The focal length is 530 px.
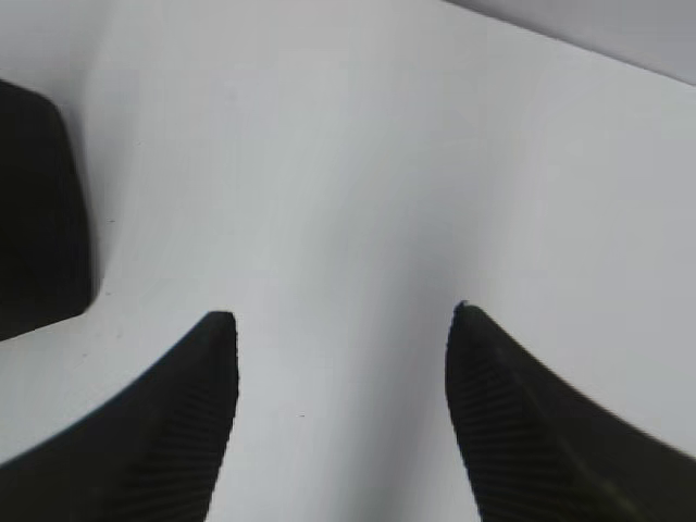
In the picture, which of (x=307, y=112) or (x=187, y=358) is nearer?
(x=187, y=358)

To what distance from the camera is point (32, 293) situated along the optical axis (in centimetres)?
32.8

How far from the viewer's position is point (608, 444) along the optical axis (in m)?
0.07

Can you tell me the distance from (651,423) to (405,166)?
269 millimetres

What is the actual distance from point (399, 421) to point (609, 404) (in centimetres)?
15.9

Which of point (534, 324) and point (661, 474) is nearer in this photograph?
point (661, 474)

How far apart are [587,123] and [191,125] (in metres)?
0.30

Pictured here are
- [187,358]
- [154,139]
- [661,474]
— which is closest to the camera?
[661,474]

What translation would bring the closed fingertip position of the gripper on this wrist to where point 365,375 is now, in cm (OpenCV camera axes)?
(1.3, 7.5, 27.8)

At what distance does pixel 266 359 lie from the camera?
39.6cm

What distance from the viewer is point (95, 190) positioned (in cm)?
39.4

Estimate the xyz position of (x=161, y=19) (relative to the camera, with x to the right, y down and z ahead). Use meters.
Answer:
(-0.139, -0.164, 0.396)

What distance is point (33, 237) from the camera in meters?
0.32

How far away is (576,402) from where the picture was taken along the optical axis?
8.2 centimetres

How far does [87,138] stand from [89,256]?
0.284 feet

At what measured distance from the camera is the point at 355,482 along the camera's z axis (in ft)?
1.30

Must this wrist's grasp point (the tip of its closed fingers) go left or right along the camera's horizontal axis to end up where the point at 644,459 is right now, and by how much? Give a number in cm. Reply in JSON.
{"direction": "right", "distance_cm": 3.8}

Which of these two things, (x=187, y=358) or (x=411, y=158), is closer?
(x=187, y=358)

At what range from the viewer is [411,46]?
0.40m

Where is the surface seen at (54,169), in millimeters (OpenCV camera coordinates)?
(-195, -48, 356)

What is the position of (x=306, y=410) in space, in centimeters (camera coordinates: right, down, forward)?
(-3.3, 12.6, 39.7)

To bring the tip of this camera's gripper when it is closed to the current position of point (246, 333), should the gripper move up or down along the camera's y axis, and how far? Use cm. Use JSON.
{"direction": "down", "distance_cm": 4.3}

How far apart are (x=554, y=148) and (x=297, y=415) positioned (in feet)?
0.91

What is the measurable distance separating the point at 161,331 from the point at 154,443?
1.131 feet

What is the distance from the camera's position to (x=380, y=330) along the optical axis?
0.40 m

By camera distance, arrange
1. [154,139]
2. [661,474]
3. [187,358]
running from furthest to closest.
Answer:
[154,139] → [187,358] → [661,474]

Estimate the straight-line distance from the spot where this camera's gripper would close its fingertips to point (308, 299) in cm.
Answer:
27.9
